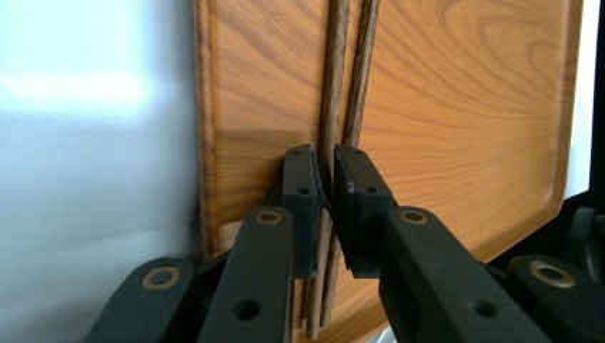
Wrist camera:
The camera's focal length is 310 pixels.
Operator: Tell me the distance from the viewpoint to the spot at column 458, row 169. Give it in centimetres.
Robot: 18.2
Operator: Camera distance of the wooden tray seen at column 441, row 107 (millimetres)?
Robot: 163
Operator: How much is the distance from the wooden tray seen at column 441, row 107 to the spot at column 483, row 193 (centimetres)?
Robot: 8.4
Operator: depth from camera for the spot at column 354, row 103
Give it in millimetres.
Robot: 117
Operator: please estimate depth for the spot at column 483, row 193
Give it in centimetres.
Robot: 20.9
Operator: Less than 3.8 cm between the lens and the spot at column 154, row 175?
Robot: no
